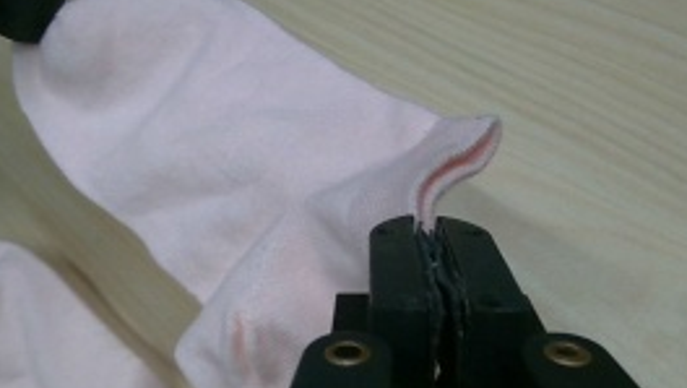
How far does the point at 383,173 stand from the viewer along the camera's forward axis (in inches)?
4.84

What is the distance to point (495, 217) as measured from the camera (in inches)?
8.21

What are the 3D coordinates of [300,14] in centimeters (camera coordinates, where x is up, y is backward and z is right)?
(8.8, -28.7, -2.1)

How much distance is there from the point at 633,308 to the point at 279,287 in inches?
5.16

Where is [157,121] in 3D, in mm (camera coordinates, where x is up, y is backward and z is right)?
(21, -170, -54)

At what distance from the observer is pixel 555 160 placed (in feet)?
0.714

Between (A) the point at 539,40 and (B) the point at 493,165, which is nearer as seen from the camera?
(B) the point at 493,165

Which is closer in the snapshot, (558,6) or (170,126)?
(170,126)

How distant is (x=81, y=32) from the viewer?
177 millimetres

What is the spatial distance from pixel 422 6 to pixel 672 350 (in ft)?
0.613

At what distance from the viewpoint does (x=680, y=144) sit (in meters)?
0.212

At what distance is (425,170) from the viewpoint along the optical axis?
115 millimetres

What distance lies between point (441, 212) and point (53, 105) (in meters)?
0.134

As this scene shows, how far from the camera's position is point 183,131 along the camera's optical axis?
0.539 ft

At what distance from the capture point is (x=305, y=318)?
0.109 metres

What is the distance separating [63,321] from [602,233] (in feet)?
0.630

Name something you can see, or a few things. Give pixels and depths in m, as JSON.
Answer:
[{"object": "sock", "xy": [217, 139], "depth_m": 0.154}]

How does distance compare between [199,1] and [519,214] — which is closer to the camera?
[199,1]
